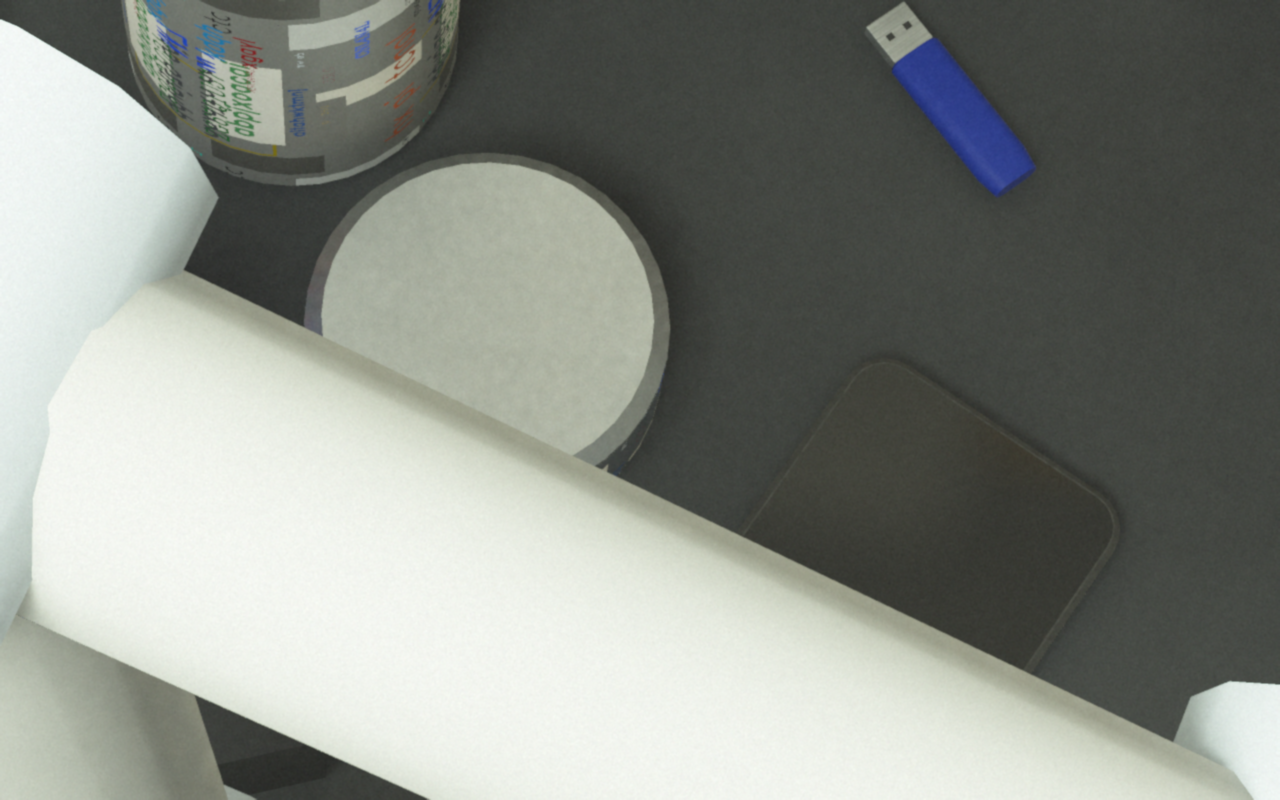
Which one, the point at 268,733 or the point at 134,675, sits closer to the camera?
the point at 134,675

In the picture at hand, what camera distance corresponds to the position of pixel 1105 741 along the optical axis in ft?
1.564

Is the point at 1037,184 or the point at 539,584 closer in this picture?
the point at 539,584

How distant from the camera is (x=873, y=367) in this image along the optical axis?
1002mm

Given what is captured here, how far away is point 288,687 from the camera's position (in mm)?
448

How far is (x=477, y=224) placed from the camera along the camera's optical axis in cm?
97.8

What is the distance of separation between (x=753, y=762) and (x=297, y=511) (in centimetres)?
5.8

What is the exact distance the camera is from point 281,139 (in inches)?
38.60

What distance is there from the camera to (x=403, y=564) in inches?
17.47

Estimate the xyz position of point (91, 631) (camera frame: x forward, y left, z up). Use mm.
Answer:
(447, 58, -25)

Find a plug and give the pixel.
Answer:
[951,100]

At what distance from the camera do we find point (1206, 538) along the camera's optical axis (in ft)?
3.289

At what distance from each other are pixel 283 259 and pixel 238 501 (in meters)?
0.575

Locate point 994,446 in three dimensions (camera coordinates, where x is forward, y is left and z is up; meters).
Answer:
(0.998, -0.084, -0.011)

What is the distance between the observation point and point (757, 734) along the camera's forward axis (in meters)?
0.456

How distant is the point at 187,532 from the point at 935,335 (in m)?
0.589

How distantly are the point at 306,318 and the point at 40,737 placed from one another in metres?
0.443
